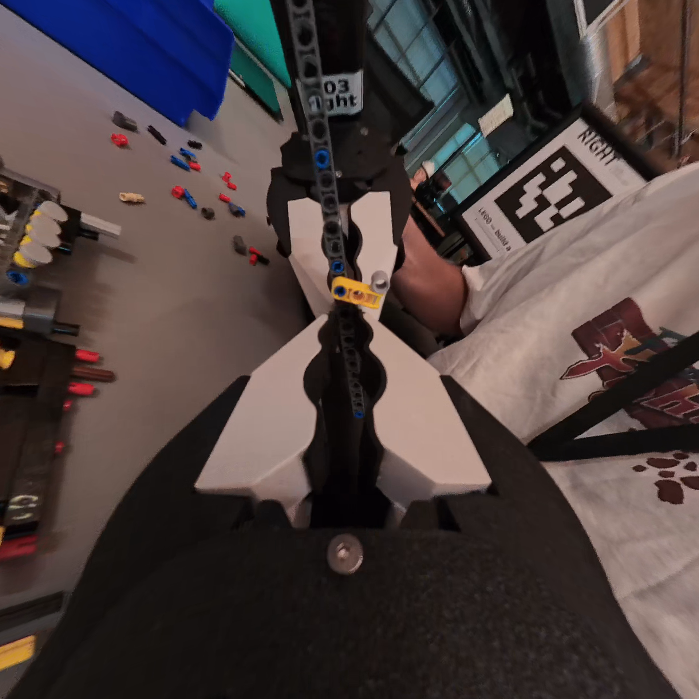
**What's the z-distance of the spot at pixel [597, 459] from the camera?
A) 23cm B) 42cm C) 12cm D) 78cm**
A) 23cm

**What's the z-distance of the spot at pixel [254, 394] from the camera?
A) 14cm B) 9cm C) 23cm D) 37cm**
B) 9cm

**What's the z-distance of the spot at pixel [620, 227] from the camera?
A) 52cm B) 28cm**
B) 28cm

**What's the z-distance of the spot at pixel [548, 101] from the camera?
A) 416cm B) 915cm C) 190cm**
A) 416cm

